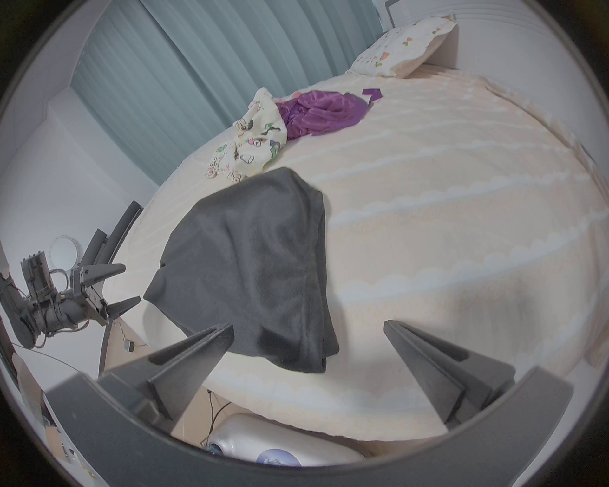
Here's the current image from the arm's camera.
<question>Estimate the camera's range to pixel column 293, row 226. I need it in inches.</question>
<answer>6 in from the camera.</answer>
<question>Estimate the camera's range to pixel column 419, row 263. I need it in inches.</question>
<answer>4 in from the camera.</answer>
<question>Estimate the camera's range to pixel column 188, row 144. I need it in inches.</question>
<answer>60 in from the camera.</answer>
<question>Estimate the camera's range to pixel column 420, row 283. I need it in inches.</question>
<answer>4 in from the camera.</answer>
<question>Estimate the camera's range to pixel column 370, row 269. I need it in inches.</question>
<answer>5 in from the camera.</answer>
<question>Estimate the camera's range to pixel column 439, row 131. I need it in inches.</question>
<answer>7 in from the camera.</answer>
